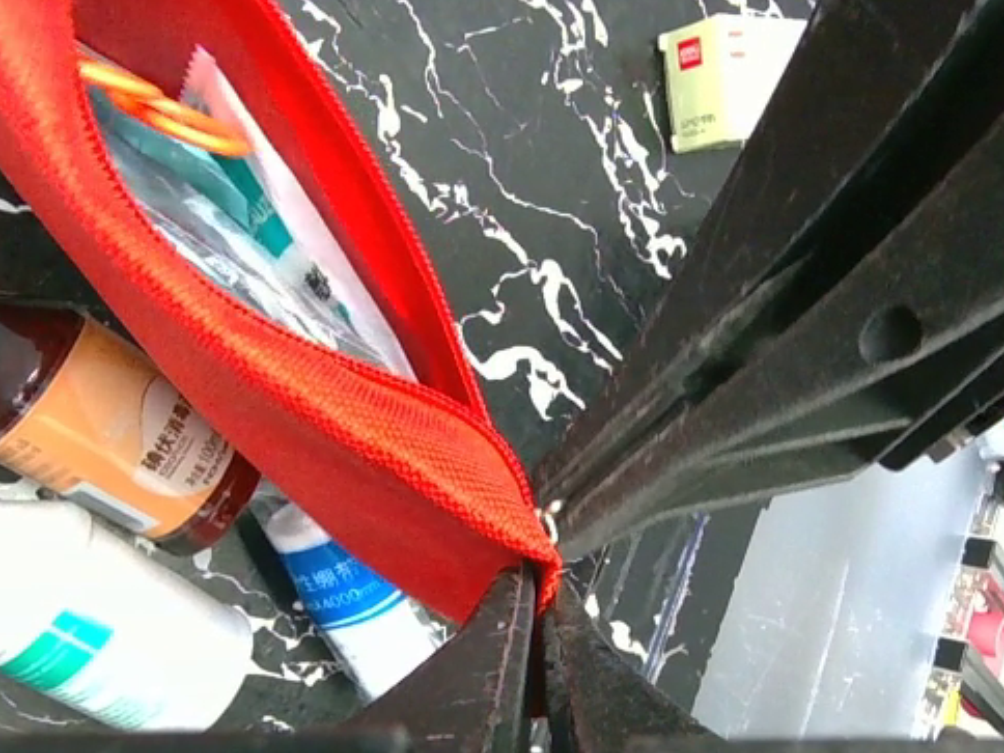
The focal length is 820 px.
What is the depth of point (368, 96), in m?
0.288
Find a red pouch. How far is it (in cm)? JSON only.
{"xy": [399, 463], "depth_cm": 12.8}
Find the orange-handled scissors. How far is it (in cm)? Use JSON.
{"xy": [131, 94], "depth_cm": 15.0}
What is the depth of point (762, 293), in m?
0.137
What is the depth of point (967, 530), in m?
0.802
